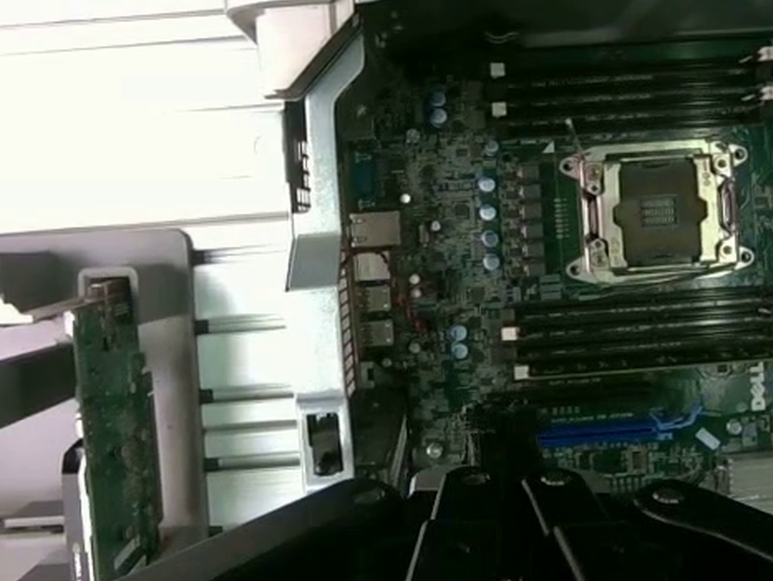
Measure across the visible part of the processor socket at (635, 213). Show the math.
Real size ~ 8.4 cm
Edges: (581, 217), (735, 207)
Size in the image = sqrt((735 - 581)**2 + (217 - 207)**2) = 154 px
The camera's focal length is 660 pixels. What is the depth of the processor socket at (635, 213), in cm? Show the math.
Distance from the camera = focal length * real size / size in the image = 660 * 8.4 / 154 = 36.0 cm
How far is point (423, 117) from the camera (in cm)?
34.9
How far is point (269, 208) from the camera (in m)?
0.367
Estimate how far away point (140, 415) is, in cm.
33.4
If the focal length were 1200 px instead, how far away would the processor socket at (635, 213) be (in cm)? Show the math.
Distance from the camera = focal length * real size / size in the image = 1200 * 8.4 / 154 = 65.5 cm
